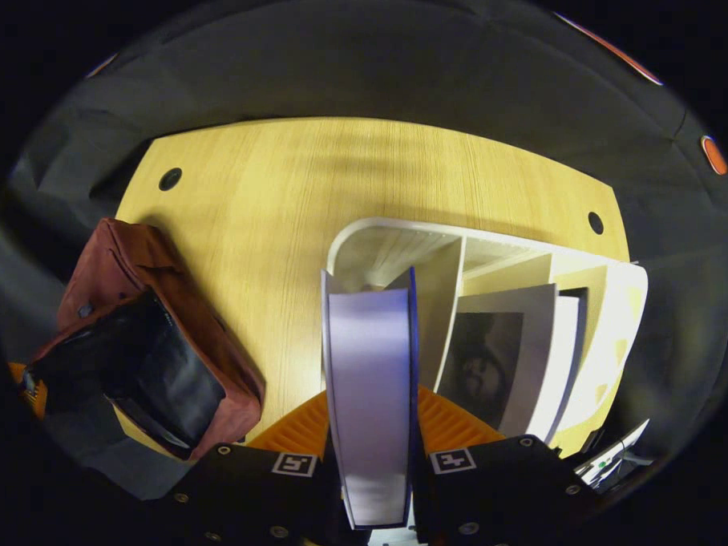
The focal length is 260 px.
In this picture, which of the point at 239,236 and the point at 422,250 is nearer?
the point at 422,250

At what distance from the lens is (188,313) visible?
0.25 m

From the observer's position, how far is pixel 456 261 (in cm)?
17.3

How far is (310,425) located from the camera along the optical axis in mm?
94

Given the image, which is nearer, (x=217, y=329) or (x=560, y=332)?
(x=560, y=332)

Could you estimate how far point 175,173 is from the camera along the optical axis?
13.14 inches

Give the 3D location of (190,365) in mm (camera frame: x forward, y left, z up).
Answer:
(260, 226, -134)

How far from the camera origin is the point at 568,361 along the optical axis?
0.340 feet

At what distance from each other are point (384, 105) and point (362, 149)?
9.2 centimetres

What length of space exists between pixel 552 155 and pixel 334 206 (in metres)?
0.45

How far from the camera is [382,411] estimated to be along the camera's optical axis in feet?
0.31

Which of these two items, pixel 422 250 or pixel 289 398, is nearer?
pixel 422 250

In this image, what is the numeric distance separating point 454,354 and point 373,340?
0.474 feet

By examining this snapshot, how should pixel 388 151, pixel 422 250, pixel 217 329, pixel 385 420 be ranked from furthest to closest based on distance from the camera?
pixel 388 151
pixel 217 329
pixel 422 250
pixel 385 420

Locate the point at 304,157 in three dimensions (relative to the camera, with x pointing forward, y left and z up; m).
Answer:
(0.352, 0.091, 0.200)

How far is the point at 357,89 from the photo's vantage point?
0.28 meters

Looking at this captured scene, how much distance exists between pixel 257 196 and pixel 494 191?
37.1 centimetres

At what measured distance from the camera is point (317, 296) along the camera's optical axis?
322 millimetres

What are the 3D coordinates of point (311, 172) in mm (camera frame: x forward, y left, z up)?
(349, 77, 167)

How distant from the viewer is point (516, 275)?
213mm

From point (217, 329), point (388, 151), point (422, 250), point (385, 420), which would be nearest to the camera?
point (385, 420)

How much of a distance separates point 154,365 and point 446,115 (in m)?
0.61

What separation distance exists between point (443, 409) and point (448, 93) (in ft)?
1.29
